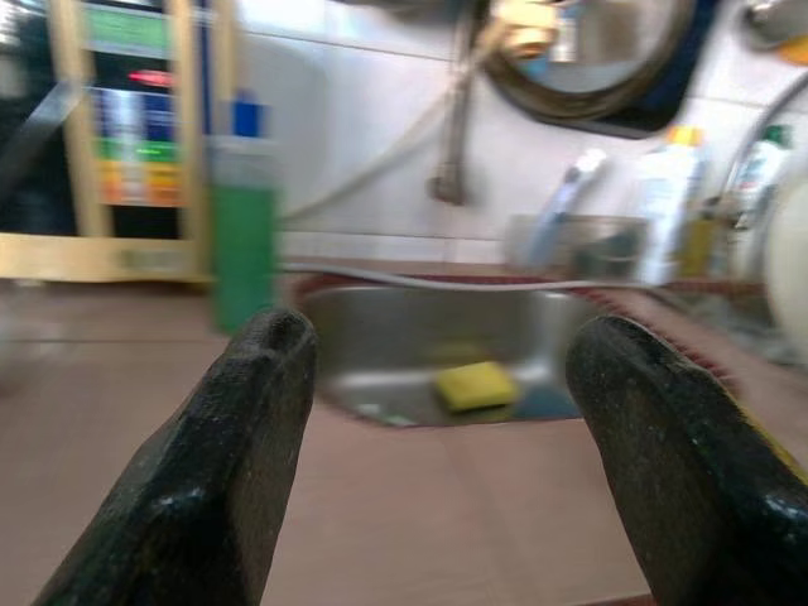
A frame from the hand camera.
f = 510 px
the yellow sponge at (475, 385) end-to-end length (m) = 0.11
